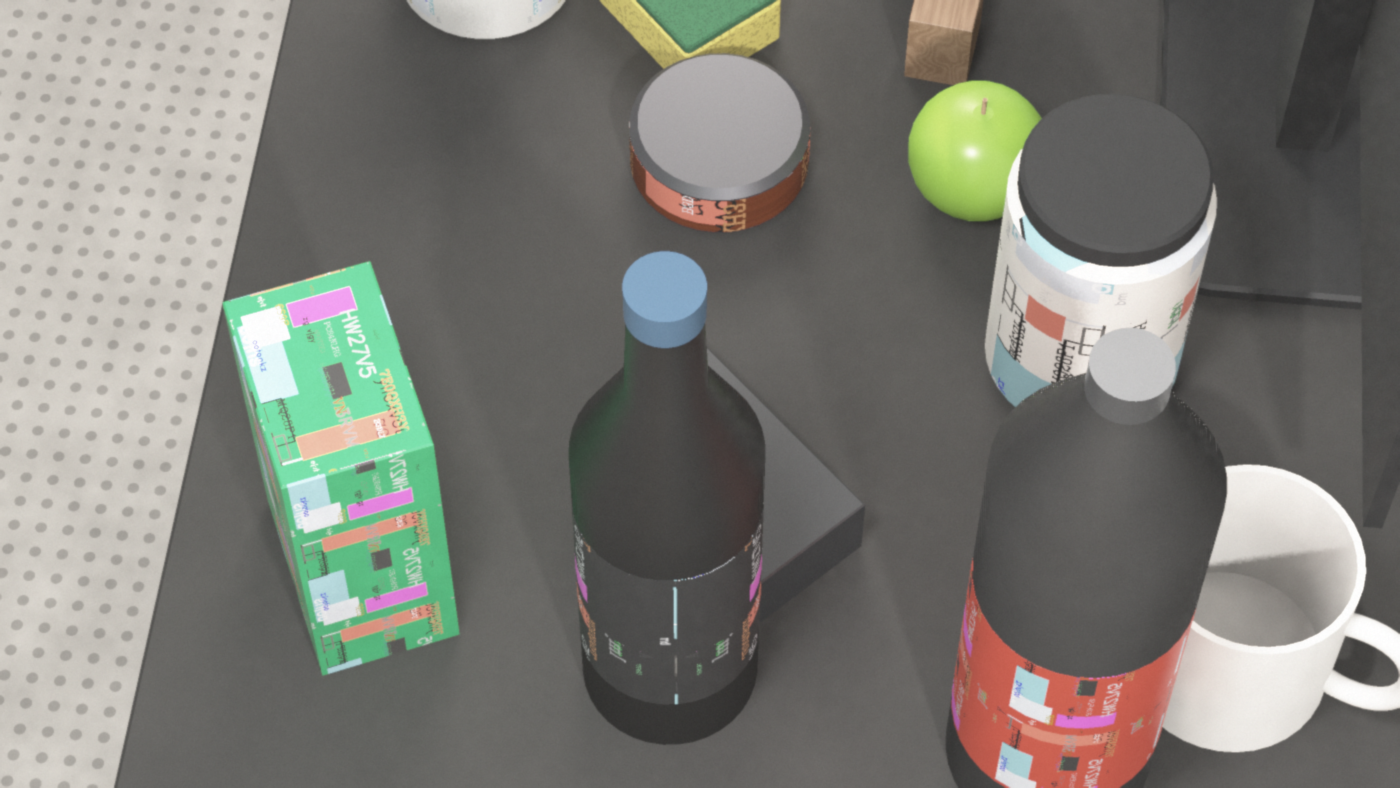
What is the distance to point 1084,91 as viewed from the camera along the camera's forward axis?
156.3cm

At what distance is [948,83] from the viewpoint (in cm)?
156.4

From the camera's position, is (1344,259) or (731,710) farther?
(1344,259)

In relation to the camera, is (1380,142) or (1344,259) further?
(1344,259)

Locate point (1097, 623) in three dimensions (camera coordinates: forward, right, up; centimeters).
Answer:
(118.9, 14.6, -8.4)

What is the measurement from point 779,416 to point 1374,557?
0.272 meters

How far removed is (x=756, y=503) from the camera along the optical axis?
124.7 centimetres

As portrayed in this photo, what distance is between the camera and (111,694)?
2.325 metres

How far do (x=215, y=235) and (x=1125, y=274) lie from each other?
1.308 metres

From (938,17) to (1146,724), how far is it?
39.9cm

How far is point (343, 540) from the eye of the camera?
1308mm

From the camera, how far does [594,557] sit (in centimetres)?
126.6

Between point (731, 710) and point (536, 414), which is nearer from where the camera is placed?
point (731, 710)

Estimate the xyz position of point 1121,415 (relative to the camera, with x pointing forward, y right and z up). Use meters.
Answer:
(1.118, 0.146, -0.007)

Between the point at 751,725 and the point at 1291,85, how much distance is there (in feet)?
1.295

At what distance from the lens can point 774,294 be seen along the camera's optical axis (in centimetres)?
150.2

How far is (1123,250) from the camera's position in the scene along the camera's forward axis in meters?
1.337
